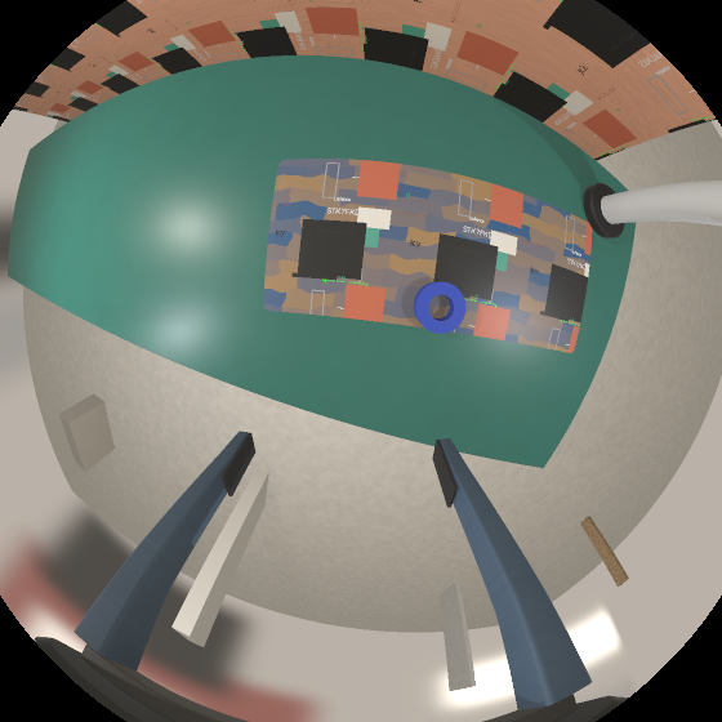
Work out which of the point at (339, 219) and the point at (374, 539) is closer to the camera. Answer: Should be the point at (339, 219).
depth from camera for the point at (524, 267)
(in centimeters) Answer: 29.9 cm.
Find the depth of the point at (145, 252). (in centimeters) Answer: 31.9 cm, roughly.
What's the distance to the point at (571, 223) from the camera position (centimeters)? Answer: I'd estimate 27.0 cm.
